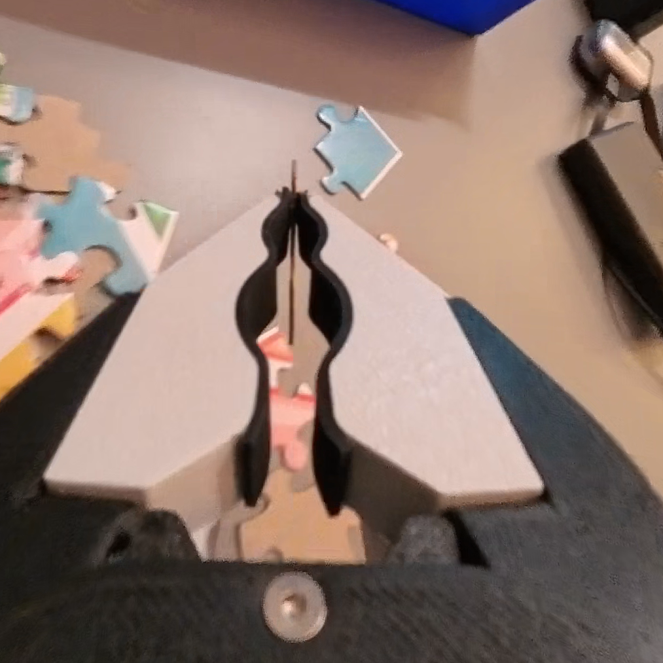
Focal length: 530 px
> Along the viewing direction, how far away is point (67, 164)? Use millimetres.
173
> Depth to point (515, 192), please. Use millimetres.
296
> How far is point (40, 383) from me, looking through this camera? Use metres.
0.077
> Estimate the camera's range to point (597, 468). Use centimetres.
7.3
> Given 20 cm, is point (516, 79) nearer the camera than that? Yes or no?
No
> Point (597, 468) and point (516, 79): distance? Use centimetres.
31.2
